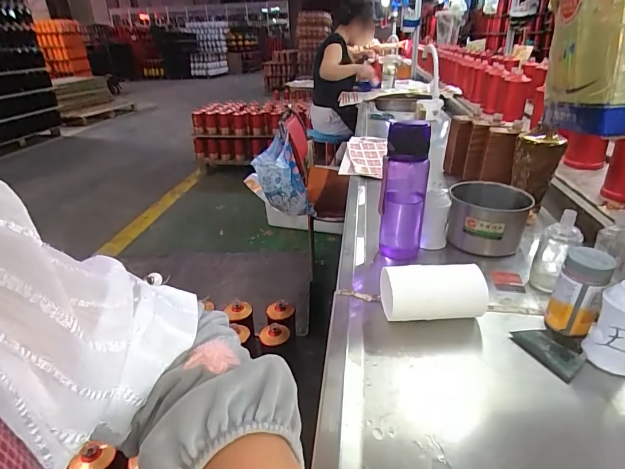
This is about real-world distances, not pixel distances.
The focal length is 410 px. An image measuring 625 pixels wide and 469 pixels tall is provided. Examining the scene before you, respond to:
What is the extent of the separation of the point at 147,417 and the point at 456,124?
103.7 cm

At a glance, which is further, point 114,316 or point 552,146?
point 552,146

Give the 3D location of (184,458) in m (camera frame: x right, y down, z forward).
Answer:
(-0.069, 0.120, 0.218)

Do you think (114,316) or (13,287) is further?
(114,316)

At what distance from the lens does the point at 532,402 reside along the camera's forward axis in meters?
0.566

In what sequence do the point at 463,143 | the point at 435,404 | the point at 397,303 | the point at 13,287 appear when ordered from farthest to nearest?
the point at 463,143
the point at 435,404
the point at 397,303
the point at 13,287

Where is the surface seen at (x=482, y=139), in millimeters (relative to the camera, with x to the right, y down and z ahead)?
(414, -231, 987)

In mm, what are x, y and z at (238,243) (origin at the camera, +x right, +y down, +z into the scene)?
(-442, 53, 2436)

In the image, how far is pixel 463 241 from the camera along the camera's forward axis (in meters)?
0.728

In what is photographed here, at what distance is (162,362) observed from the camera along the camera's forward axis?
26.7 centimetres

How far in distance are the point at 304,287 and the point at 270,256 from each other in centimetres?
23.1

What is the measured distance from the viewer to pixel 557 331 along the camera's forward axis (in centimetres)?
53.2

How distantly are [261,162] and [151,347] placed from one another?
1167 mm

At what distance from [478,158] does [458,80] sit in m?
1.587

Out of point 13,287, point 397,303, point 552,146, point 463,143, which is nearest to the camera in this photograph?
point 13,287

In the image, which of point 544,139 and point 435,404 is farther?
point 544,139

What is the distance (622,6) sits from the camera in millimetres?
364

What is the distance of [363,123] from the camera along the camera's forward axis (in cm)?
232.3

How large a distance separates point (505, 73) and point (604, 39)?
1521 mm

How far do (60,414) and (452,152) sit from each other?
1.063 metres

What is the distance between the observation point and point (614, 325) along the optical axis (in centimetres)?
45.9

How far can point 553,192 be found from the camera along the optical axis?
914 mm

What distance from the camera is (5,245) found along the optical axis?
0.632 ft
